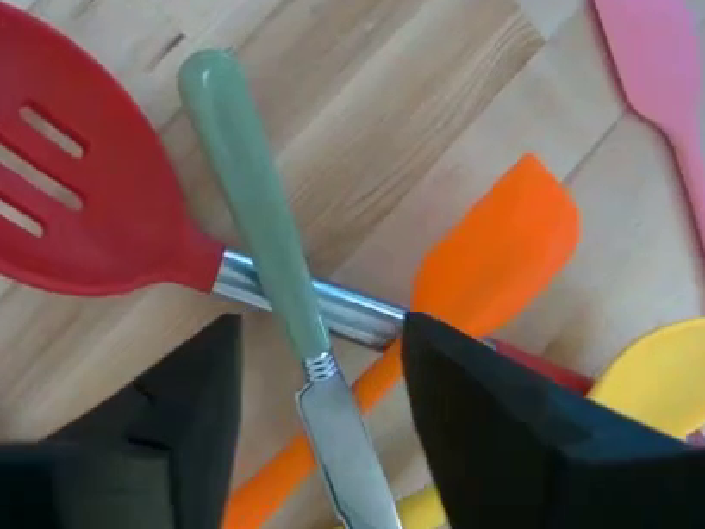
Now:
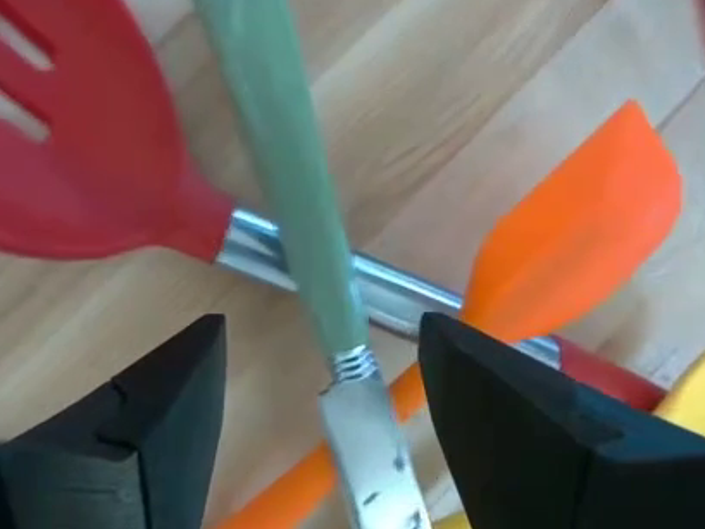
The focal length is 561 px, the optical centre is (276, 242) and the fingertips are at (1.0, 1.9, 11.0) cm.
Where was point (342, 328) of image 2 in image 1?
[309, 338]
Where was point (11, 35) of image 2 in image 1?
[54, 134]
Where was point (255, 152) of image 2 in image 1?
[233, 209]
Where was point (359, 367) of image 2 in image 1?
[324, 369]
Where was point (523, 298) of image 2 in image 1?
[459, 310]
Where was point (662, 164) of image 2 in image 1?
[558, 203]
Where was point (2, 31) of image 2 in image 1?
[48, 132]
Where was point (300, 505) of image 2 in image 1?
[286, 487]
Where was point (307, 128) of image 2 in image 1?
[273, 188]
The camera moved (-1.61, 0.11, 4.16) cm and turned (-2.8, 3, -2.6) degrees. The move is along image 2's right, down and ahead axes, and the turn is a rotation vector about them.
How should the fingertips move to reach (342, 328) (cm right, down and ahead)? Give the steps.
In image 1: (309, 338)
Lens distortion: small
Without the rotation = (309, 338) rotated by (2.8, -3, 2.6) degrees = (276, 311)
Parallax in x = 276 - 342 = -66 px
Pixels from centre = 276 - 276 = 0 px
Depth = (focal length * move right - pixels from centre * move ahead) / parallax = (561 * (-1.61) - 0 * 4.16) / (-66) = (-903.21 - 0) / (-66) = -903.21 / (-66) = 13.7 cm
Right of the camera = (x - centre x) * depth / focal length = (342 - 276) * 13.7 / 561 = 1.6 cm
Down from the camera = (y - centre y) * depth / focal length = (328 - 242) * 13.7 / 561 = 2.1 cm
From the fingertips = (right, down, depth) - fingertips = (1.6, 2.1, 13.7) - (1.0, 1.9, 11.0) = (0.6, 0.2, 2.7) cm
If I closed now, would that point be between the fingertips? no
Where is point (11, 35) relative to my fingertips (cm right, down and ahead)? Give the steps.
In image 1: (54, 134)
Lens distortion: small
Without the rotation = (54, 134) rotated by (2.8, -3, 2.6) degrees = (23, 91)
Parallax in y = 91 - 35 = 56 px
Pixels from centre = 91 - 242 = -151 px
Depth = (focal length * move down - pixels from centre * move ahead) / parallax = (561 * 0.11 - (-151) * 4.16) / 56 = (61.71 - (-628.16)) / 56 = 689.87 / 56 = 12.3 cm
Right of the camera = (x - centre x) * depth / focal length = (11 - 276) * 12.3 / 561 = -5.8 cm
Down from the camera = (y - centre y) * depth / focal length = (35 - 242) * 12.3 / 561 = -4.5 cm
From the fingertips = (right, down, depth) - fingertips = (-5.8, -4.5, 12.3) - (1.0, 1.9, 11.0) = (-6.8, -6.4, 1.3) cm
If I closed now, would that point be between the fingertips? no
